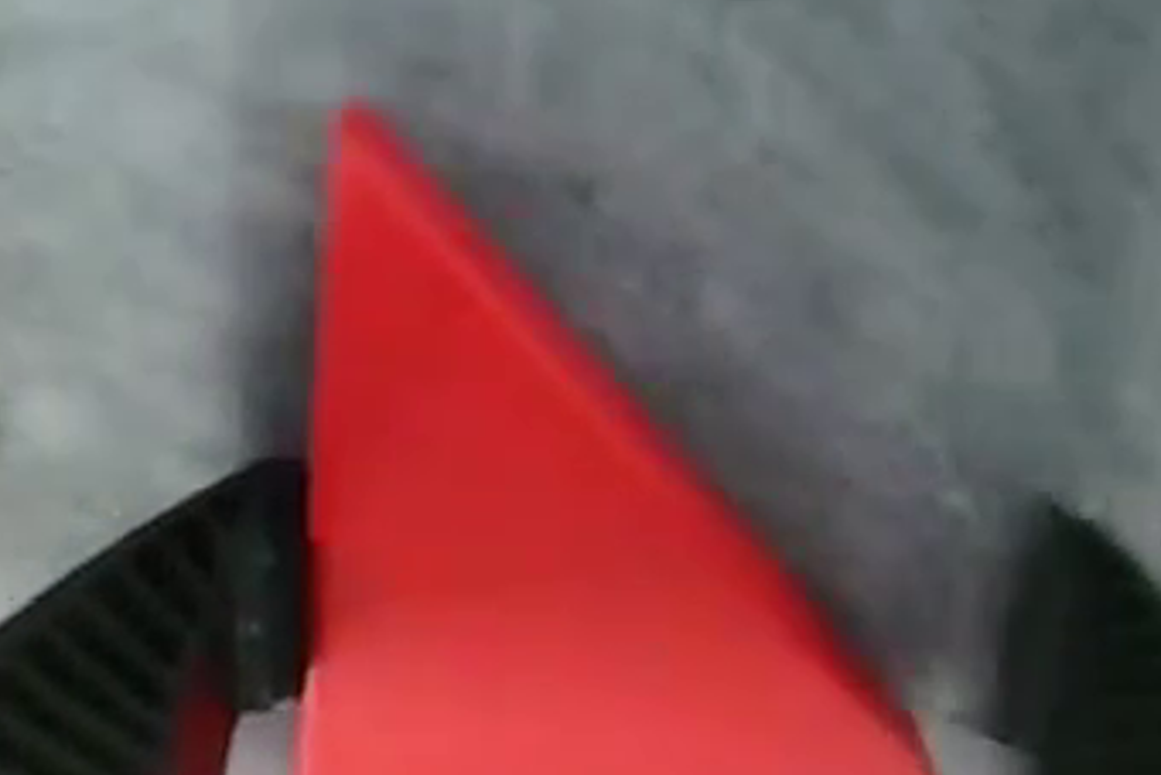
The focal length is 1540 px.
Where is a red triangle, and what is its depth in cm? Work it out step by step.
Location: (589, 725)
Opposite edges: (316, 600), (824, 628)
Size in pixels = √((824 - 316)² + (628 - 600)²) = 509 px
Actual size ≈ 3.7 cm
Distance from the camera = focal length · actual size / size in pixels = 1540 · 3.7 / 509 = 11.2 cm
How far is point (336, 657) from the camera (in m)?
0.115
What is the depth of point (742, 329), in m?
0.111
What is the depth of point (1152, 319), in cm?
10.9
